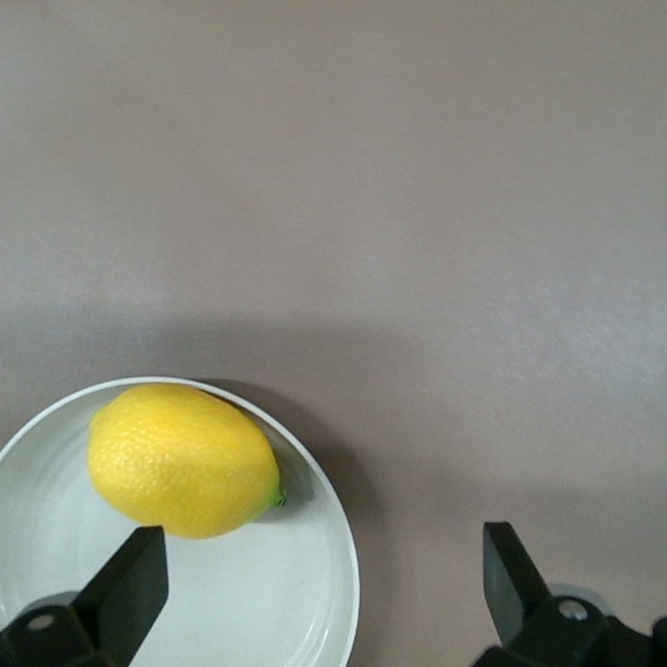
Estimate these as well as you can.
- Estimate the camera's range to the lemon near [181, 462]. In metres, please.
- approx. 0.222 m
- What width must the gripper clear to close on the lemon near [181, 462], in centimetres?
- approx. 7.8 cm
